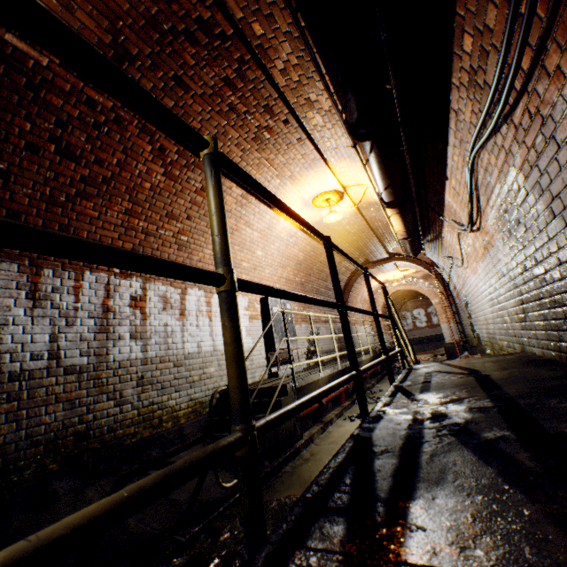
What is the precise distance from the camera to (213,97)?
3.62 meters

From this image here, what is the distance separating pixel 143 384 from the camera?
3938 millimetres

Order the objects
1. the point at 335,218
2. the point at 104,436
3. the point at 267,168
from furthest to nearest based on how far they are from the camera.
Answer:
the point at 335,218
the point at 267,168
the point at 104,436

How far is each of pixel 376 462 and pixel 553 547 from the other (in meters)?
0.58

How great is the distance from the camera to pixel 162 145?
3967 millimetres

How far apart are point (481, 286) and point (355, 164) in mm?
3149

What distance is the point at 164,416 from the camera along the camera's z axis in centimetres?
408

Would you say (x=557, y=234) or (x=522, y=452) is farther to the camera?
(x=557, y=234)

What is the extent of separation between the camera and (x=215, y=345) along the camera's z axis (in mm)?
5367

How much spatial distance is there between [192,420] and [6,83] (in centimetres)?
452

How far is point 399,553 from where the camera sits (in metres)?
0.62

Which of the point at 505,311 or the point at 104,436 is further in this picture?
the point at 505,311

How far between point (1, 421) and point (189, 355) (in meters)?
2.36

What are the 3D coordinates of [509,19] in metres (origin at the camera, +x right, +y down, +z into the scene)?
(1.13, -1.32, 1.42)

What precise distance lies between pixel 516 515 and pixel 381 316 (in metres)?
2.69

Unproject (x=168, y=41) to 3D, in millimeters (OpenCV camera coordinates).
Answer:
(-1183, -2499, 2924)

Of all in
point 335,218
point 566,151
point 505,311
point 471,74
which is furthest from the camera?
point 335,218

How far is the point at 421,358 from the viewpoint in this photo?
49.4 ft

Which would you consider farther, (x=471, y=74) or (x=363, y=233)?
(x=363, y=233)

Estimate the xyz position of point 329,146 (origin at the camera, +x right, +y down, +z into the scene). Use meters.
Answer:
(0.80, -2.40, 4.97)

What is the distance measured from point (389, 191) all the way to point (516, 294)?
86.5 inches

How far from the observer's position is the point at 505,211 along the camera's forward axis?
2.64 m

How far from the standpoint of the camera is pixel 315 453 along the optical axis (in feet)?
13.6
